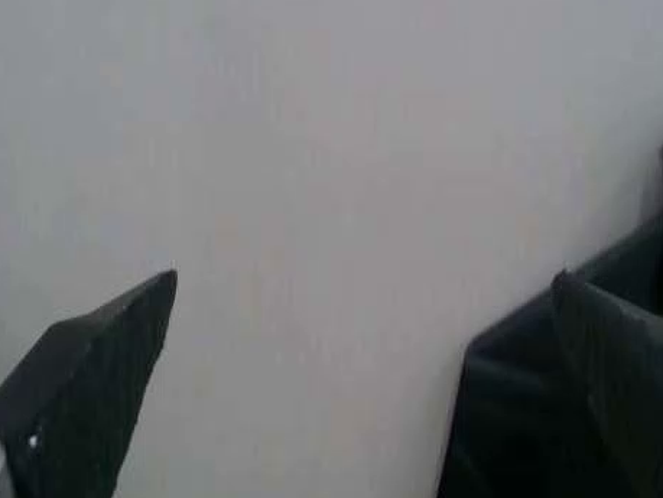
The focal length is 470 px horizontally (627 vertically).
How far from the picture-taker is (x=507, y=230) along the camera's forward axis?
377 mm

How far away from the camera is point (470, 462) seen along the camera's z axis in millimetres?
382

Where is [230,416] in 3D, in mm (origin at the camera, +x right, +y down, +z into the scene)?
(-89, 111, 407)

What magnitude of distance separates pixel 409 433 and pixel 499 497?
8.2cm

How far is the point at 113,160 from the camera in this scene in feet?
1.252

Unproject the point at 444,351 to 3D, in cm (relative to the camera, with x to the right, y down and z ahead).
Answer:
(9.5, 6.5, 39.2)

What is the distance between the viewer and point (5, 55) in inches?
14.70

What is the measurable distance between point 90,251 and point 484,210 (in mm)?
327

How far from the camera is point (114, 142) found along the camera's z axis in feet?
1.246

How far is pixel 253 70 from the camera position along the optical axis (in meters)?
0.370

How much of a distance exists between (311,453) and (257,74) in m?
0.244

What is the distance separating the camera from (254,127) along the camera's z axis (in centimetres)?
37.5

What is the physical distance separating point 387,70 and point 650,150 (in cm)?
20.9

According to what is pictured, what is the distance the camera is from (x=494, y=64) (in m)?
0.362

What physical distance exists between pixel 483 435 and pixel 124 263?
317 millimetres

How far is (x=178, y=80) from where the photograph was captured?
0.372m

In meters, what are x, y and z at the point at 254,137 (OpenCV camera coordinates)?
(-0.061, -0.066, 0.376)

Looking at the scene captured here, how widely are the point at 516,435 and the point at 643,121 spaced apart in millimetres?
207
